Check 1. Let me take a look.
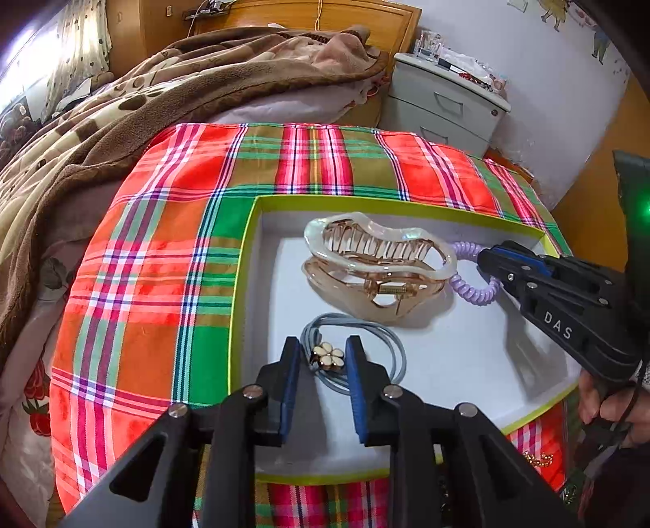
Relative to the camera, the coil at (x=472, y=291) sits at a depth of 6.2 inches.
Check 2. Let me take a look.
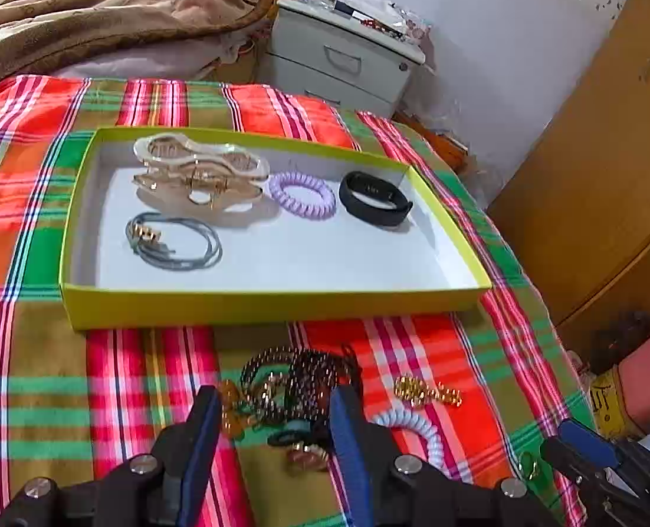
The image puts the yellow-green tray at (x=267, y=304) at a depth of 6.9 inches.
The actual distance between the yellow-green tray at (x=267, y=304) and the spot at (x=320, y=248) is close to 3.4 inches.
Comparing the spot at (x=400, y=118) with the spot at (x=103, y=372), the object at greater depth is the spot at (x=400, y=118).
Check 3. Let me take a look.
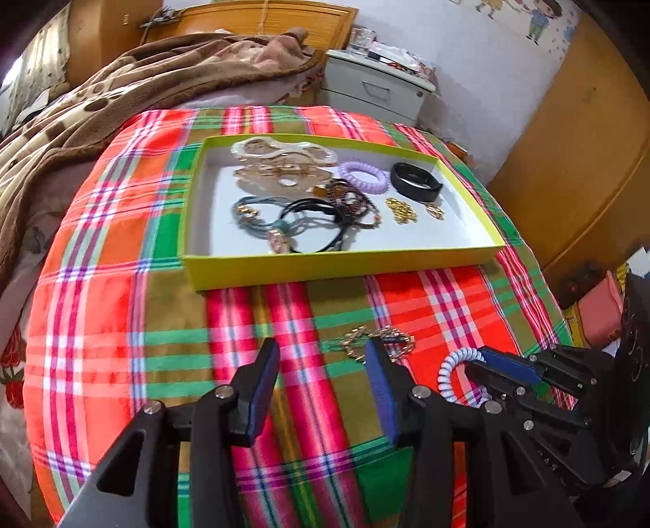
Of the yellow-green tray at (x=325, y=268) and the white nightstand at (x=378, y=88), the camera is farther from the white nightstand.
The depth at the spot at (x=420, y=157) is 10.5 inches.
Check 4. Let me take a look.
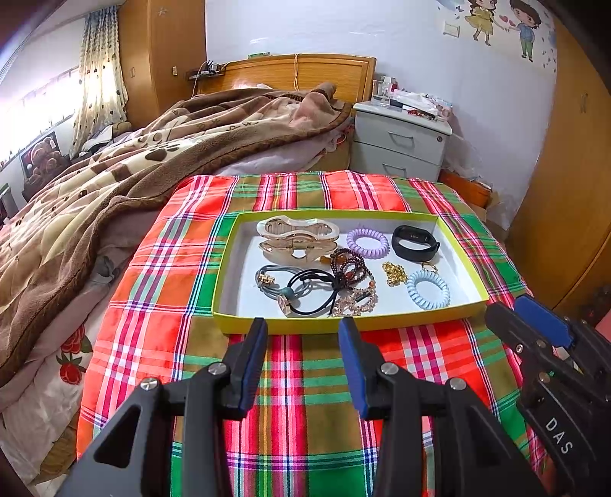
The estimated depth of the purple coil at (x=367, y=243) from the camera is 11.5 inches.
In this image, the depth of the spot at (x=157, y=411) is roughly 2.1 inches.
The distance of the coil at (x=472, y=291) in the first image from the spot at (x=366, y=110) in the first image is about 29.0 inches.
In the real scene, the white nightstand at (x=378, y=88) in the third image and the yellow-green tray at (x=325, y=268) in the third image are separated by 34.4 inches, point to point.
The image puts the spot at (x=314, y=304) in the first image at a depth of 5.7 inches.
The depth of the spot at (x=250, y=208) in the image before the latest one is 6.8 inches.
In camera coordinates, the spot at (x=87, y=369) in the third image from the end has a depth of 5.4 inches.
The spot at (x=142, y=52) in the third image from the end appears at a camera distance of 18.6 inches.
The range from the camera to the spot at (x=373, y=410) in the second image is 7.4 inches.
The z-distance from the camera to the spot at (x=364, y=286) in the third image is 6.9 inches.
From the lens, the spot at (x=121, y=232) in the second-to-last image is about 5.9 inches away.
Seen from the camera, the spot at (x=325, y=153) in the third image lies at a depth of 8.0 inches.
